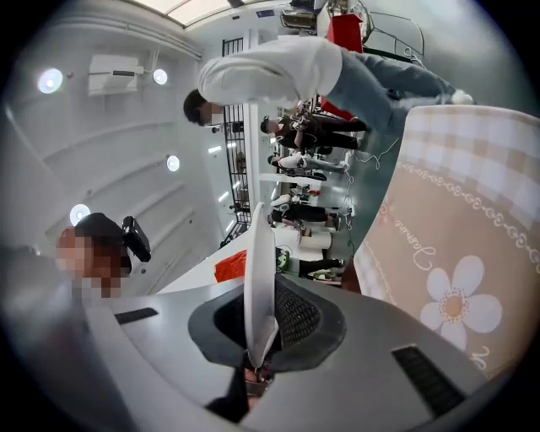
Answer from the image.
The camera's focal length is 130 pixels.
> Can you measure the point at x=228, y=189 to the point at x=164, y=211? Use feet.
9.9
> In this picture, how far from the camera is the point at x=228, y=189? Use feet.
19.8
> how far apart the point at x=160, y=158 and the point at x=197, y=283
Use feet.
14.5
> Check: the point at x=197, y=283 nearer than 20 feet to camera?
Yes.
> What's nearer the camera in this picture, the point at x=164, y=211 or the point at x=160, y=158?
point at x=160, y=158
